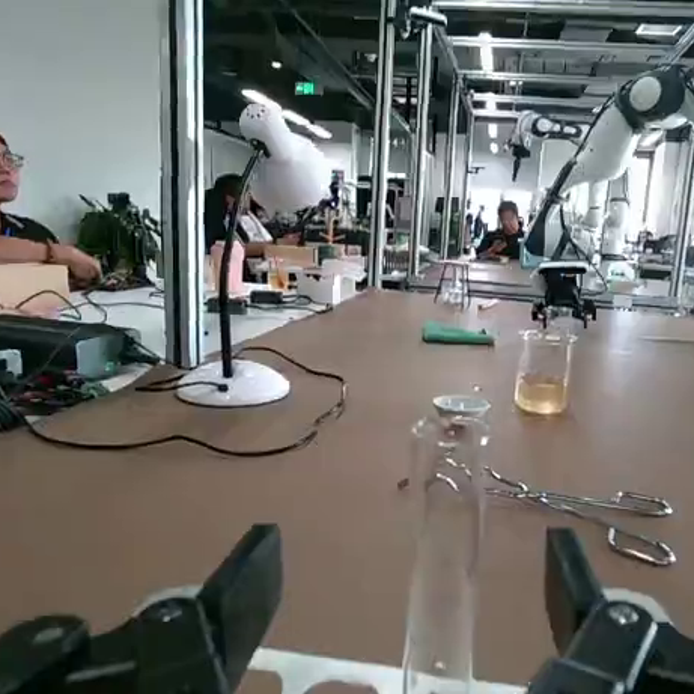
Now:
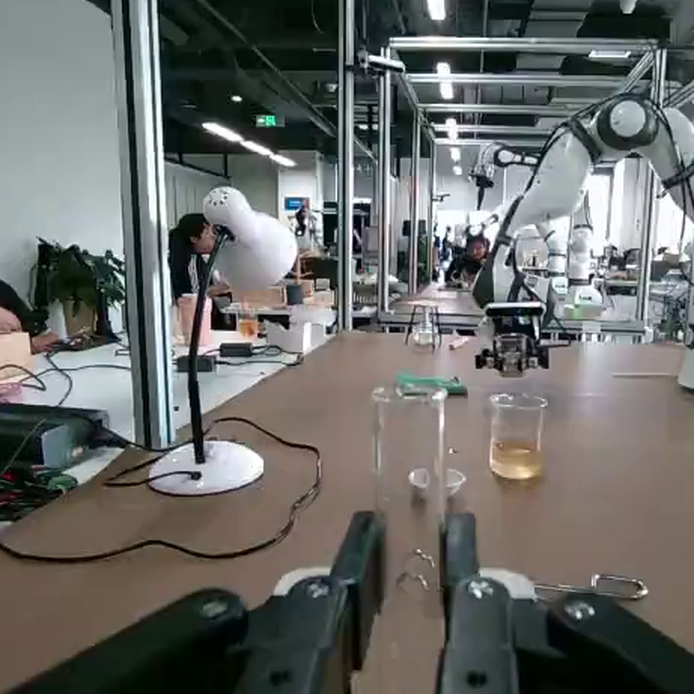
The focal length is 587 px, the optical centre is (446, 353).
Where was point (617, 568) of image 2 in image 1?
[642, 489]
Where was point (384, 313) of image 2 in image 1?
[414, 278]
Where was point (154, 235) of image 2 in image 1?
[191, 153]
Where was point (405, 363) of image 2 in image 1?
[433, 317]
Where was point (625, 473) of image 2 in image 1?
[652, 416]
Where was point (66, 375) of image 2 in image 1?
[102, 309]
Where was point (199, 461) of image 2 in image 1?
[227, 376]
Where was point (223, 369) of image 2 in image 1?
[253, 312]
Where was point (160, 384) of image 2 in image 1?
[191, 304]
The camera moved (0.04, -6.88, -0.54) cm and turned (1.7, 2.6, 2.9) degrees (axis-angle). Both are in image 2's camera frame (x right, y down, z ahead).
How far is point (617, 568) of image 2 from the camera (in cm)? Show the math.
Match in image 1: (642, 489)
Lens distortion: small
With the camera's turn undone = (642, 489) rotated by (-1.7, -2.6, -2.9) degrees = (621, 496)
Parallax in y = 496 - 568 = -72 px
Pixels from centre = 496 - 353 = 143 px
Depth = (focal length * move down - pixels from centre * move ahead) / parallax = (587 * (-6.88) - 143 * (-0.54)) / (-72) = (-4038.56 - (-77.22)) / (-72) = -3961.34 / (-72) = 55.0 cm
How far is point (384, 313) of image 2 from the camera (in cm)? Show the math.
Match in image 1: (414, 278)
Lens distortion: small
With the camera's turn undone = (414, 278) rotated by (-1.7, -2.6, -2.9) degrees = (384, 298)
Parallax in y = 298 - 313 = -15 px
Pixels from centre = 298 - 353 = -55 px
Depth = (focal length * move down - pixels from centre * move ahead) / parallax = (587 * (-6.88) - (-55) * (-0.54)) / (-15) = (-4038.56 - 29.7) / (-15) = -4068.26 / (-15) = 271.2 cm
